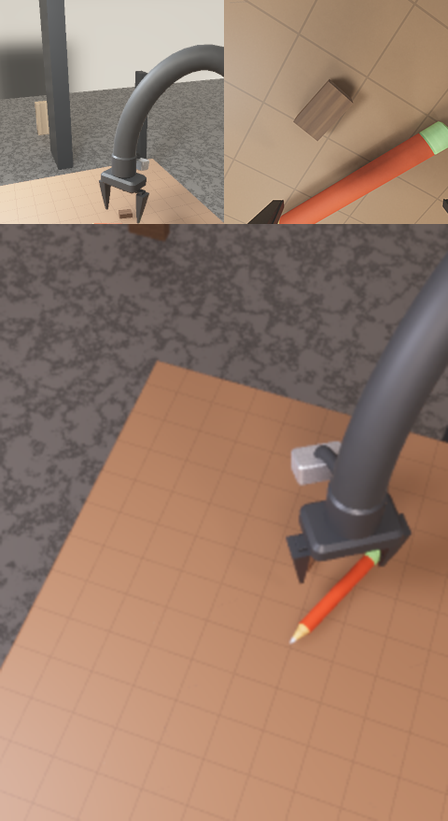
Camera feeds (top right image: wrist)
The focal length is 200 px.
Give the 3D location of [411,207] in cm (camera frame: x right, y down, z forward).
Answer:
(5.5, 7.0, 14.2)

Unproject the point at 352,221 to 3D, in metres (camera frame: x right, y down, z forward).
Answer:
(0.012, 0.082, 0.146)

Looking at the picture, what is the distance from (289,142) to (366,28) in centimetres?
8.4

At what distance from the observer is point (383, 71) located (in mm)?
114

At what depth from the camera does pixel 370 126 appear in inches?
4.89

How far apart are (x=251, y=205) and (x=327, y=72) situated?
0.361ft

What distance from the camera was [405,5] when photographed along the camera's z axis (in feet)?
0.343

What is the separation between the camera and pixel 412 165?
0.377 feet

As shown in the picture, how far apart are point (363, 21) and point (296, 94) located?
0.056m

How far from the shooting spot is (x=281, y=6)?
10.5cm

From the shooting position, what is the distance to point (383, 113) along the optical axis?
122mm

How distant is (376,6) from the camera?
10.5 cm

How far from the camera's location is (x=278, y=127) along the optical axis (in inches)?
4.90

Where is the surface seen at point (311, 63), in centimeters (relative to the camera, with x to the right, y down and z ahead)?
(-1.4, -2.8, 11.3)

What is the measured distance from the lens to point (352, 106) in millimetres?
121
